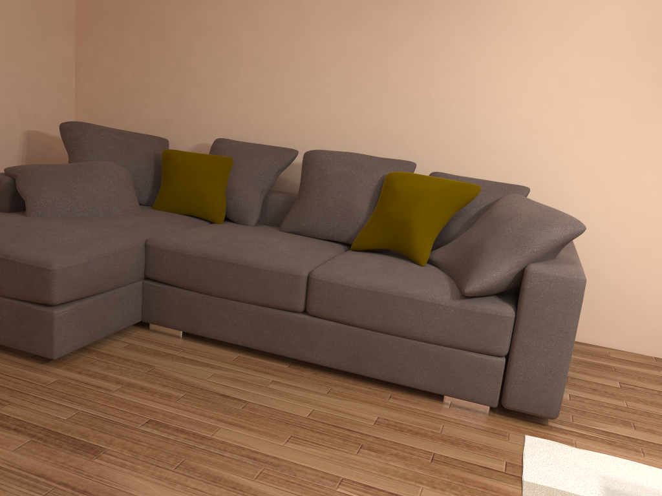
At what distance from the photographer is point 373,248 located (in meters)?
3.36

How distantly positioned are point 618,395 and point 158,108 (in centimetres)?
391

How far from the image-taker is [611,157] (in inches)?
144

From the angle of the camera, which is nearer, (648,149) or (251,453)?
(251,453)

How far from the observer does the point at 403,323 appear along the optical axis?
279 cm

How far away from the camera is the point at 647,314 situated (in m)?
3.76

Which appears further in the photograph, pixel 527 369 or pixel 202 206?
pixel 202 206

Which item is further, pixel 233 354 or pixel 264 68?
pixel 264 68

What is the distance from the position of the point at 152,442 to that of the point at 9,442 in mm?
521

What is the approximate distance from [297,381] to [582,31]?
278 cm

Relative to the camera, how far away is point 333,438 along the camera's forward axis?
2.41m

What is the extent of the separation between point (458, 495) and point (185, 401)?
1.24 meters

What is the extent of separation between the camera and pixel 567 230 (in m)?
2.60

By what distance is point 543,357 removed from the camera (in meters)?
2.60

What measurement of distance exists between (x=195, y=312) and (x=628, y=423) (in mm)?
2301

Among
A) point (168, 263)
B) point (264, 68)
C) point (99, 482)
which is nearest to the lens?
point (99, 482)

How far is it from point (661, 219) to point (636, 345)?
854 millimetres

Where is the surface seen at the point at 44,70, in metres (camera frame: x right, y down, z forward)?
(-2.32, -1.44, 4.64)

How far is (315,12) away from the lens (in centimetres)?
415

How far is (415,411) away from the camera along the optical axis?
8.90 feet

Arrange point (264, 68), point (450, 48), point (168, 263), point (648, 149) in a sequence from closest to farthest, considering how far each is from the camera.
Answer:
1. point (168, 263)
2. point (648, 149)
3. point (450, 48)
4. point (264, 68)

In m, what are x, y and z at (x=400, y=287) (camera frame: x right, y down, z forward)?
(0.34, 0.19, 2.78)

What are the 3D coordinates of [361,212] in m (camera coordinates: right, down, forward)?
(0.18, -0.22, 3.52)
